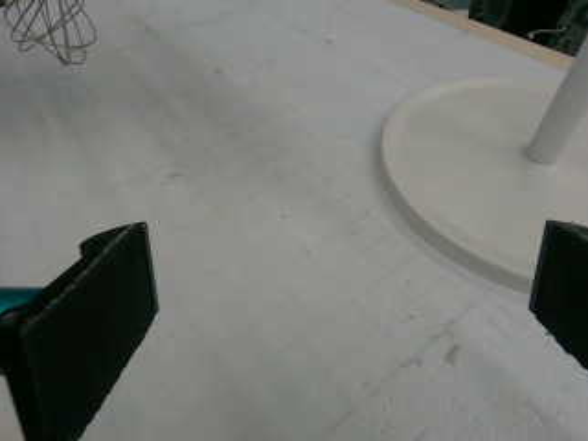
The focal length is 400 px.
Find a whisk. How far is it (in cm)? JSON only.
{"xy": [52, 22], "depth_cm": 45.2}
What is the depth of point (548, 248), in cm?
8.4
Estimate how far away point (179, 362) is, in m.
0.182
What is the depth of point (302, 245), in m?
0.227
